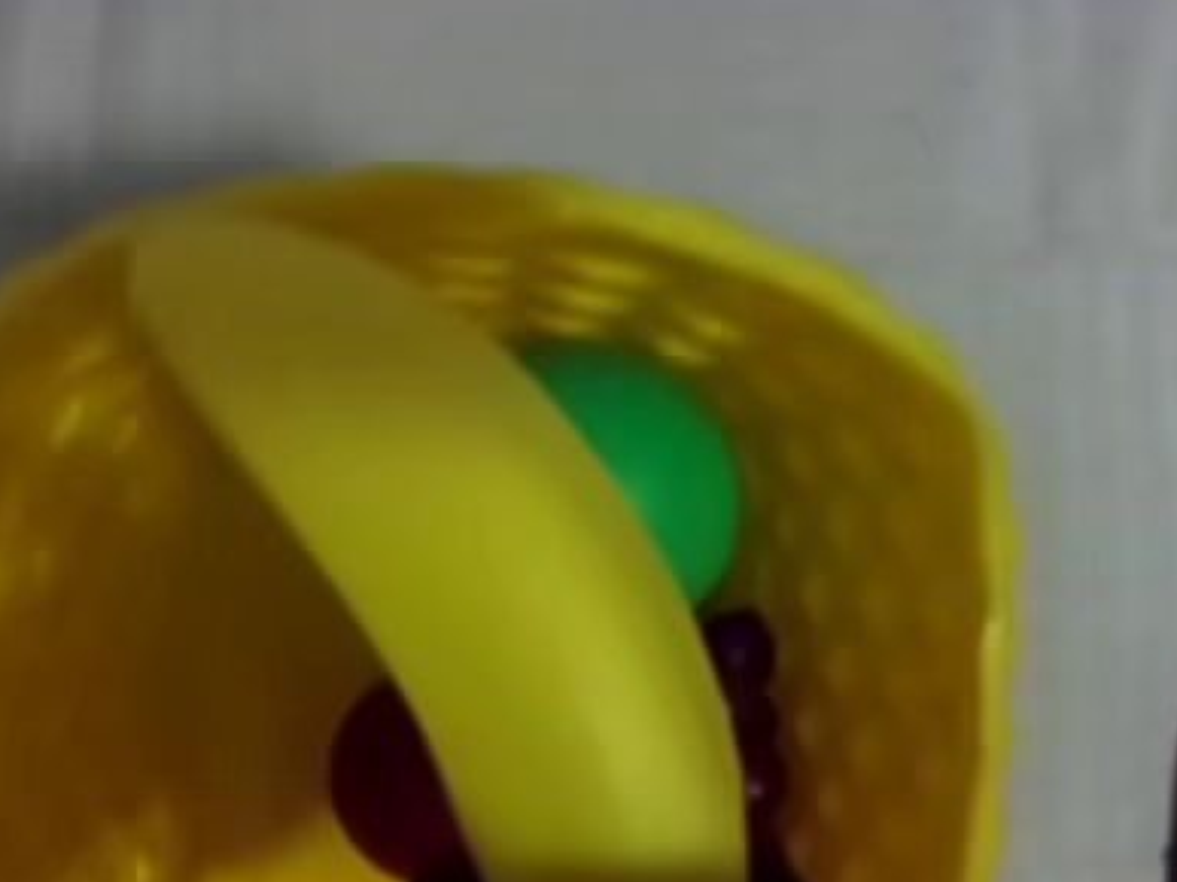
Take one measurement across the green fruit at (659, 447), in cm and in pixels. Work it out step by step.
True span ≈ 5.2 cm
Edge pixels: (588, 345), (732, 553)
Span in pixels = √((732 - 588)² + (553 - 345)²) = 253 px
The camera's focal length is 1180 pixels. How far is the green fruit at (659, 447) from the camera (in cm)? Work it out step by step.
Depth = focal length × true span / span in pixels = 1180 × 5.2 / 253 = 24.3 cm
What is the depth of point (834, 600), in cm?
23.5
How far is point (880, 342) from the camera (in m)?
0.189
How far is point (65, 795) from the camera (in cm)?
20.5
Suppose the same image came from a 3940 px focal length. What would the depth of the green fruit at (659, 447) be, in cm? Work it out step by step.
Depth = focal length × true span / span in pixels = 3940 × 5.2 / 253 = 81.0 cm
